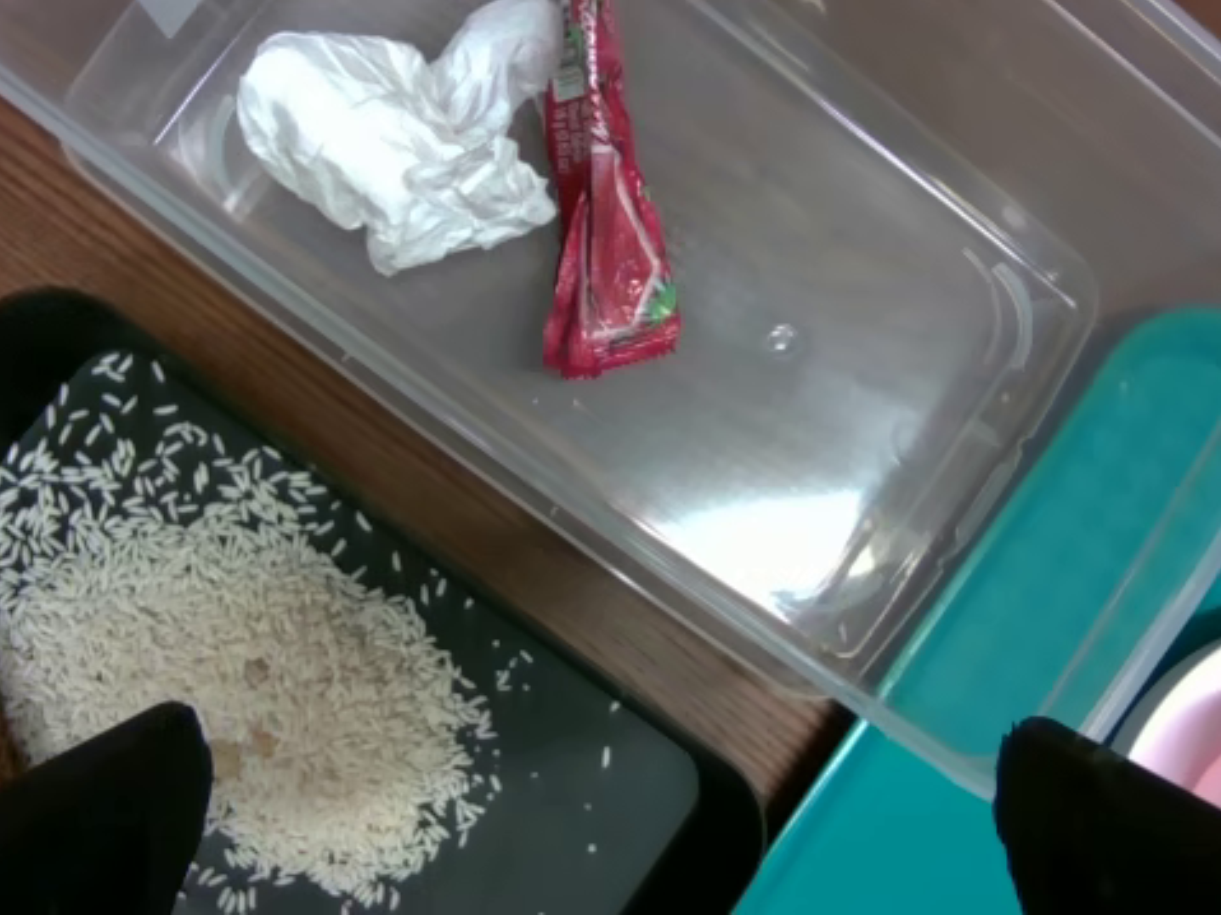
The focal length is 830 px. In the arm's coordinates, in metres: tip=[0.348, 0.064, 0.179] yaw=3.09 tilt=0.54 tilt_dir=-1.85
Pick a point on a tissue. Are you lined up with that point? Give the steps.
Tissue: pixel (375, 126)
Spot straight below the gripper: (527, 596)
Error right in the image: about -0.046 m
Error up in the image: about 0.131 m
Image right, in the arm's axes = (cos(yaw), sin(yaw)) = (cos(3.09), sin(3.09)) = (-0.999, 0.052)
Image up, in the arm's axes = (-sin(yaw), cos(yaw)) = (-0.052, -0.999)
Move = error right * image right + error up * image up = -0.046 * (-0.999, 0.052) + 0.131 * (-0.052, -0.999) = (0.039, -0.133) m
New position = tip + move = (0.348, 0.064) + (0.039, -0.133) = (0.387, -0.069) m
Length of the move = sqrt(0.039^2 + (-0.133)^2) = 0.139 m
Lined up (within 0.02 m)? 0.139 >= 0.02, so no
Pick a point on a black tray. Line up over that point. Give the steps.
Black tray: pixel (579, 824)
Spot straight below the gripper: (527, 596)
Error right in the image: about 0.019 m
Error up in the image: about -0.075 m
Image right, in the arm's axes = (cos(yaw), sin(yaw)) = (cos(3.09), sin(3.09)) = (-0.999, 0.052)
Image up, in the arm's axes = (-sin(yaw), cos(yaw)) = (-0.052, -0.999)
Move = error right * image right + error up * image up = 0.019 * (-0.999, 0.052) + (-0.075) * (-0.052, -0.999) = (-0.015, 0.076) m
New position = tip + move = (0.348, 0.064) + (-0.015, 0.076) = (0.333, 0.140) m
Length of the move = sqrt((-0.015)^2 + 0.076^2) = 0.077 m
Already lined up (within 0.02 m)? 0.077 >= 0.02, so no
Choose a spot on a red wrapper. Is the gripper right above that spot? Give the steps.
Red wrapper: pixel (613, 330)
Spot straight below the gripper: (527, 596)
Error right in the image: about 0.024 m
Error up in the image: about 0.085 m
Image right, in the arm's axes = (cos(yaw), sin(yaw)) = (cos(3.09), sin(3.09)) = (-0.999, 0.052)
Image up, in the arm's axes = (-sin(yaw), cos(yaw)) = (-0.052, -0.999)
Move = error right * image right + error up * image up = 0.024 * (-0.999, 0.052) + 0.085 * (-0.052, -0.999) = (-0.028, -0.084) m
New position = tip + move = (0.348, 0.064) + (-0.028, -0.084) = (0.320, -0.020) m
Length of the move = sqrt((-0.028)^2 + (-0.084)^2) = 0.089 m
Lined up (within 0.02 m)? 0.089 >= 0.02, so no
